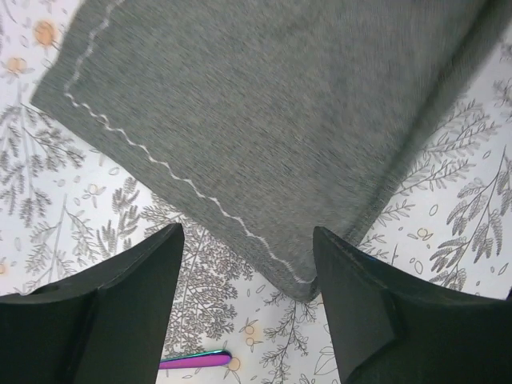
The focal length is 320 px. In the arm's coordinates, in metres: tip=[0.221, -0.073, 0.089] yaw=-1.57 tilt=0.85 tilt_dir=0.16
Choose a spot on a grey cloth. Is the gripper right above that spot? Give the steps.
Grey cloth: at (294, 108)
Spot straight below the gripper: (267, 216)
Gap right in the picture ≈ 0.018 m
Gap up in the picture ≈ 0.074 m
Picture right, in the arm's axes = (cos(yaw), sin(yaw)) = (cos(-1.57), sin(-1.57)) = (0.001, -1.000)
Picture up, in the arm's axes = (-sin(yaw), cos(yaw)) = (1.000, 0.001)
Move = gap right × picture right + gap up × picture up = 0.018 × (0.001, -1.000) + 0.074 × (1.000, 0.001) = (0.074, -0.018) m
Target = tip + move = (0.221, -0.073) + (0.074, -0.018) = (0.295, -0.091) m
Distance to move = √(0.074² + (-0.018)²) = 0.076 m
Lined up (within 0.02 m)? 0.076 ≥ 0.02, so no
